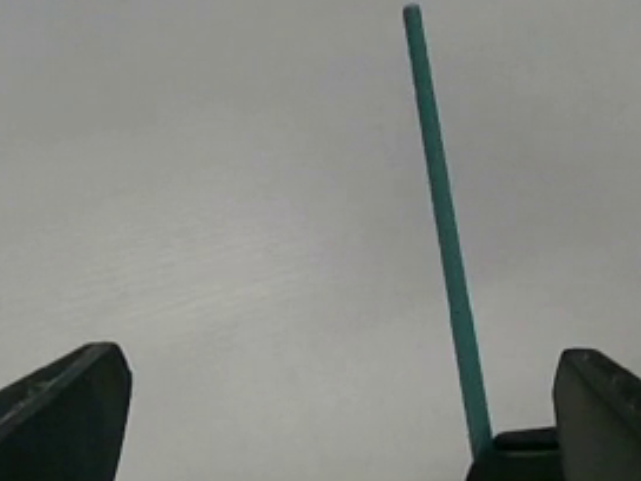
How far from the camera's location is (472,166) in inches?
19.00

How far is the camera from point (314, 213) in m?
0.436

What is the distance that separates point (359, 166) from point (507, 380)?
135mm

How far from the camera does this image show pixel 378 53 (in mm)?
466

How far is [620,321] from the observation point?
0.513 meters

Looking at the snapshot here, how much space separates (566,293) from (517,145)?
0.086 m

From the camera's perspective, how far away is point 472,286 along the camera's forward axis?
471mm

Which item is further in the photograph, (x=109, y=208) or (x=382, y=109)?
(x=382, y=109)

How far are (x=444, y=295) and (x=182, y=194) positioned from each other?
5.59 inches

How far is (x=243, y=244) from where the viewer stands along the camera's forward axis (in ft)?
1.367

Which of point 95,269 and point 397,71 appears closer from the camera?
point 95,269

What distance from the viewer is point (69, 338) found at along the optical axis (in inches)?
14.82

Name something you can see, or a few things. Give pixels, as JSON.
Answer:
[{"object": "chopstick", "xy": [448, 248]}]

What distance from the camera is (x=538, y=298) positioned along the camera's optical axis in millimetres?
490

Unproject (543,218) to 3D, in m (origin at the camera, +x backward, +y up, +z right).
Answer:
(-0.499, 0.012, 0.122)

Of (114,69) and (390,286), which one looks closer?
(114,69)

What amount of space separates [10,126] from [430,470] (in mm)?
246

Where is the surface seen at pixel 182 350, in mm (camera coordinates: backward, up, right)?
(-397, -47, -58)
